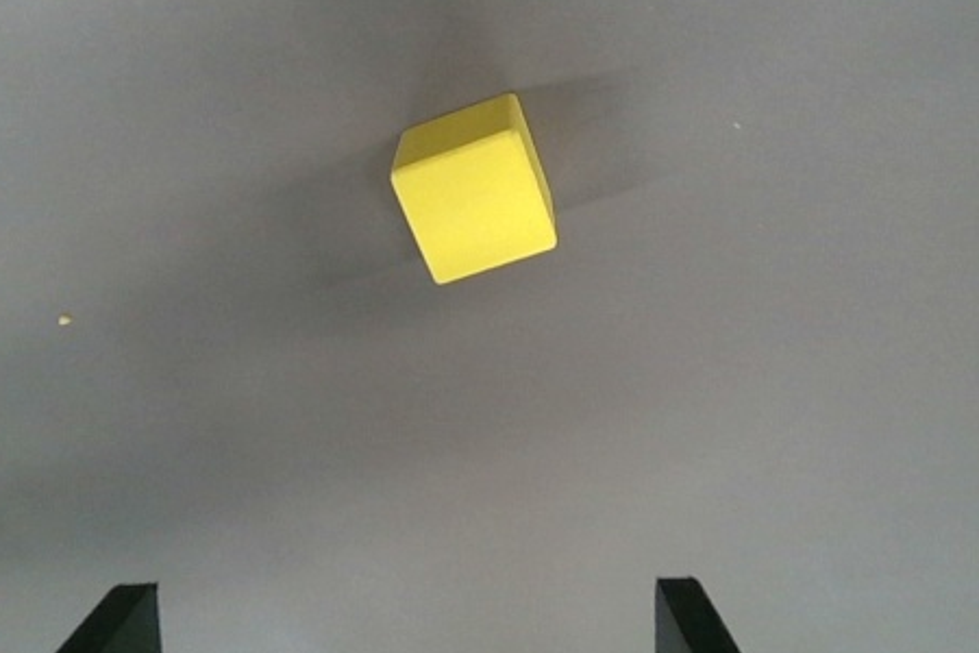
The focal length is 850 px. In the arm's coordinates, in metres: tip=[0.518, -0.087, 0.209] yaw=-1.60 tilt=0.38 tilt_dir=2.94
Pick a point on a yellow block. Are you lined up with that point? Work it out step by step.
Yellow block: pixel (466, 170)
Where the gripper would land: (460, 240)
Gap right in the picture ≈ 0.002 m
Gap up in the picture ≈ 0.027 m
Picture right, in the arm's axes = (cos(yaw), sin(yaw)) = (cos(-1.60), sin(-1.60)) = (-0.029, -1.000)
Picture up, in the arm's axes = (-sin(yaw), cos(yaw)) = (1.000, -0.029)
Move = gap right × picture right + gap up × picture up = 0.002 × (-0.029, -1.000) + 0.027 × (1.000, -0.029) = (0.027, -0.003) m
Goal = tip + move = (0.518, -0.087) + (0.027, -0.003) = (0.545, -0.090) m
Distance to move = √(0.027² + (-0.003)²) = 0.027 m
Lined up (within 0.02 m)? 0.027 ≥ 0.02, so no
